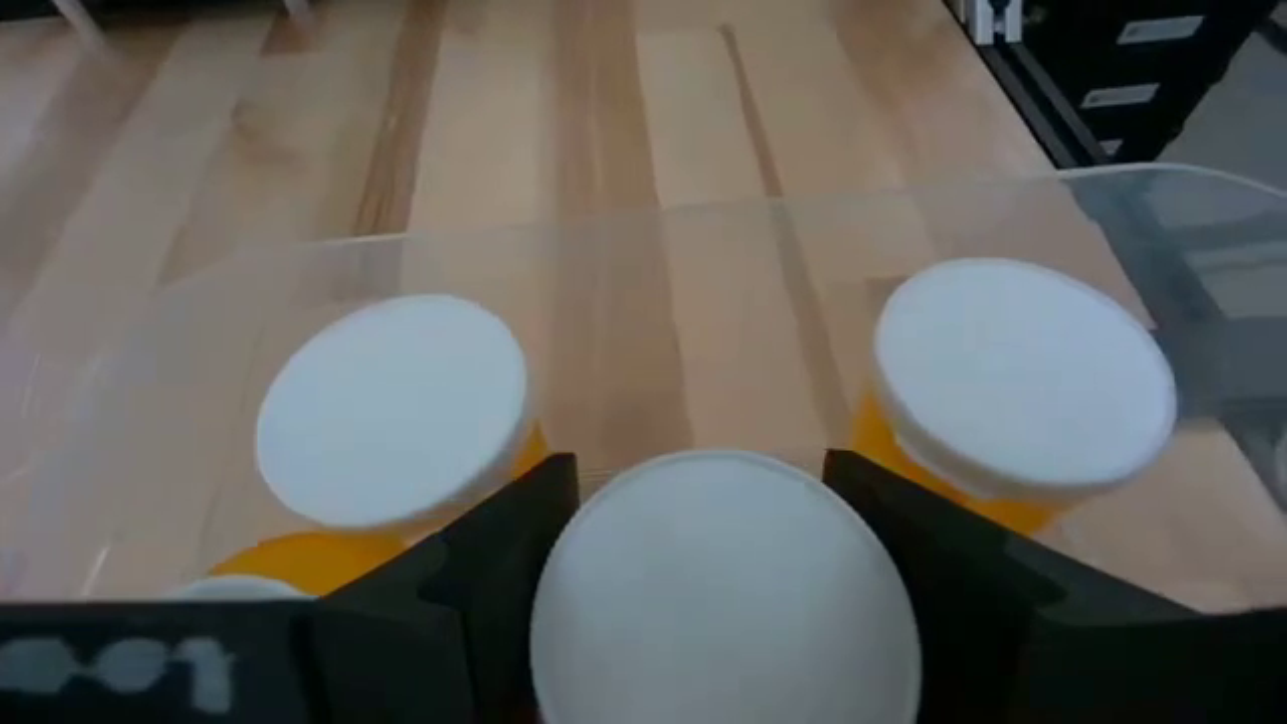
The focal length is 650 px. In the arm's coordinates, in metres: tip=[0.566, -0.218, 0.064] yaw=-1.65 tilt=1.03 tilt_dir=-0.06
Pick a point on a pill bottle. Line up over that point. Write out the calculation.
Pill bottle: pixel (726, 584)
Where the gripper would land: (700, 600)
Error right in the image ≈ -0.001 m
Error up in the image ≈ -0.028 m, ignoring height (the point only appears above the landing spot because of the viewpoint)
Image right, in the arm's axes = (cos(yaw), sin(yaw)) = (cos(-1.65), sin(-1.65)) = (-0.079, -0.997)
Image up, in the arm's axes = (-sin(yaw), cos(yaw)) = (0.997, -0.079)
Move = error right * image right + error up * image up = -0.001 * (-0.079, -0.997) + (-0.028) * (0.997, -0.079) = (-0.028, 0.003) m
Target = tip + move = (0.566, -0.218) + (-0.028, 0.003) = (0.538, -0.215) m
Length of the move = sqrt((-0.028)^2 + 0.003^2) = 0.028 m
Lined up to begin with (within 0.02 m)? 0.028 >= 0.02, so no
